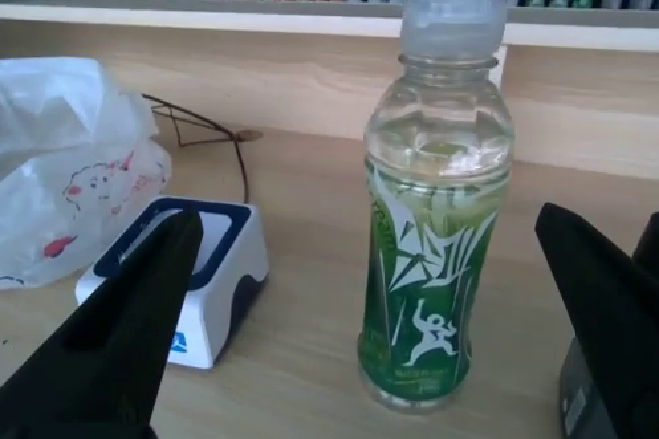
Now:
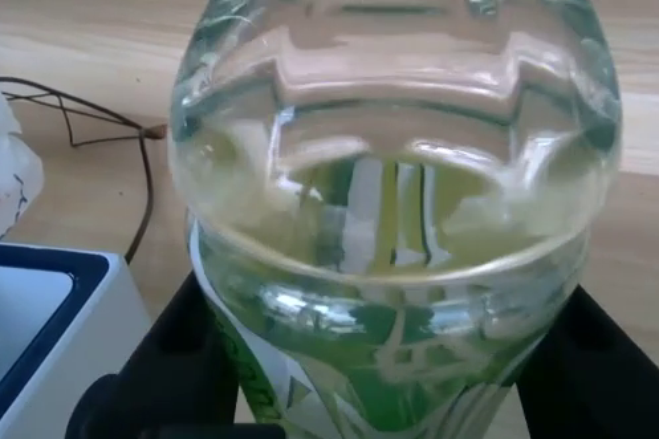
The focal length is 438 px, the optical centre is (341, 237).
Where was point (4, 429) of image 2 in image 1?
[217, 280]
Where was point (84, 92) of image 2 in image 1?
[187, 104]
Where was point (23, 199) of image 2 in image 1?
[163, 180]
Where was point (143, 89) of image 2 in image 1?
[233, 102]
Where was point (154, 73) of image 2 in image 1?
[240, 90]
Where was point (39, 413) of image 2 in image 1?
[227, 279]
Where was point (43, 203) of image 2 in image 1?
[173, 184]
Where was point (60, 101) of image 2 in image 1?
[170, 111]
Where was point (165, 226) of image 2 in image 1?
[258, 201]
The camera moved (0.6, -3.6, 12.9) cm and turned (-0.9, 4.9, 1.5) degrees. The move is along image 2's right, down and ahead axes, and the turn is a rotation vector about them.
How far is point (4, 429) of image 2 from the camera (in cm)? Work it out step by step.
Same point in image 1: (217, 280)
Lens distortion: small
Without the rotation = (217, 280) rotated by (0.9, -4.9, -1.5) degrees = (177, 278)
Parallax in x = 177 - 4 = 173 px
Pixels from centre = 177 - 341 = -164 px
Depth = (focal length × move right - pixels from centre × move ahead) / parallax = (438 × 0.6 - (-164) × 12.9) / 173 = (262.8 - (-2115.6)) / 173 = 2378.4 / 173 = 13.7 cm
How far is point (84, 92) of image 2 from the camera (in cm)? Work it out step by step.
Same point in image 1: (187, 104)
Lens distortion: small
Without the rotation = (187, 104) rotated by (0.9, -4.9, -1.5) degrees = (139, 96)
Parallax in x = 139 - 84 = 55 px
Pixels from centre = 139 - 341 = -202 px
Depth = (focal length × move right - pixels from centre × move ahead) / parallax = (438 × 0.6 - (-202) × 12.9) / 55 = (262.8 - (-2605.8)) / 55 = 2868.6 / 55 = 52.2 cm
